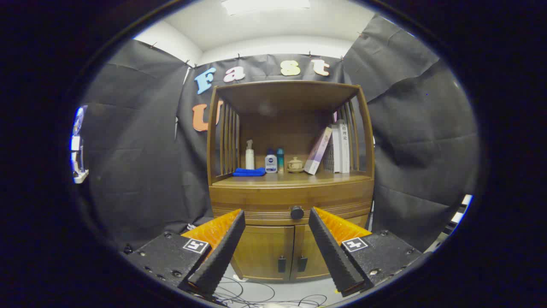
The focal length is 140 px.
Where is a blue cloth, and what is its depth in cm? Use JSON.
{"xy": [242, 172], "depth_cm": 59.8}
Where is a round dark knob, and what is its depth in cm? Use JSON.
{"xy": [297, 212], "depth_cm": 34.2}
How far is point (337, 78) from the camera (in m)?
1.026
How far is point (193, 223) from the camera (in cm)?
93.1
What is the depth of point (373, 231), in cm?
71.1
